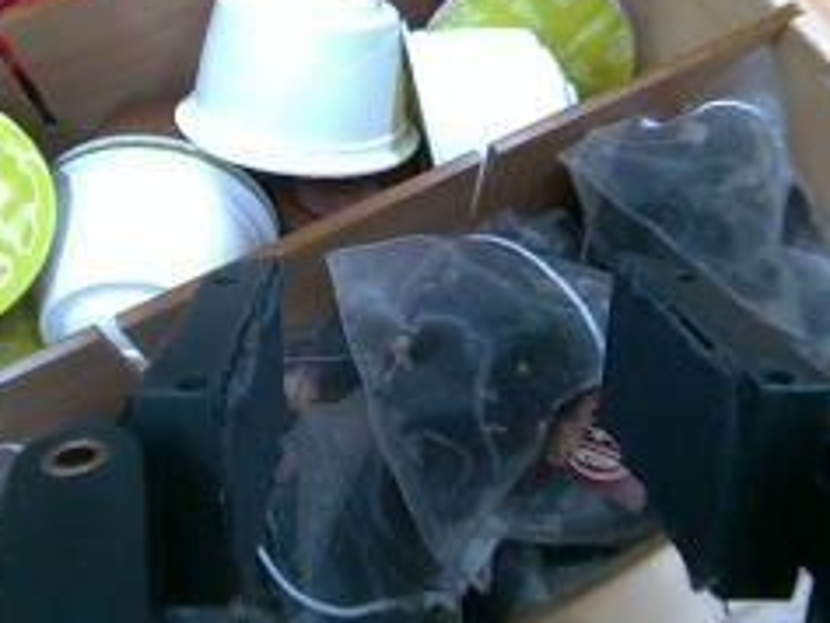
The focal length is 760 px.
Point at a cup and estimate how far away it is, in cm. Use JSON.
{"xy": [292, 110], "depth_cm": 14.7}
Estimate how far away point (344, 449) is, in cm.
12.3
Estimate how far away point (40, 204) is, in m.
0.142
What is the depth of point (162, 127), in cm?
16.8
